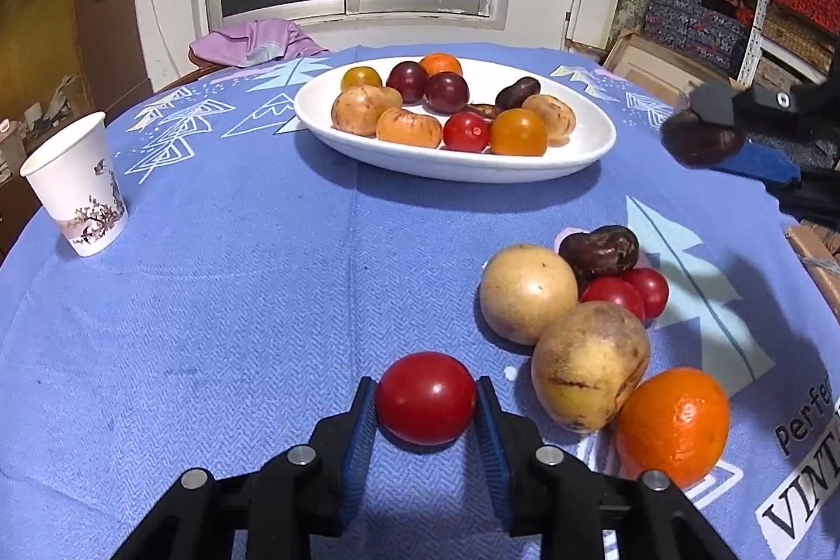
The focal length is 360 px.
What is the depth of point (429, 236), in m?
0.19
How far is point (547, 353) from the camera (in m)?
0.11
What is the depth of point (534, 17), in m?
1.09
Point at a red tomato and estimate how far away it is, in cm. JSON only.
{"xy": [424, 398], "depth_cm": 10.4}
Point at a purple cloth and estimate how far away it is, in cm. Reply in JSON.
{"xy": [258, 41], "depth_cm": 75.2}
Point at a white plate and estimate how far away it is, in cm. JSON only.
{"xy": [486, 86], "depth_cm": 33.0}
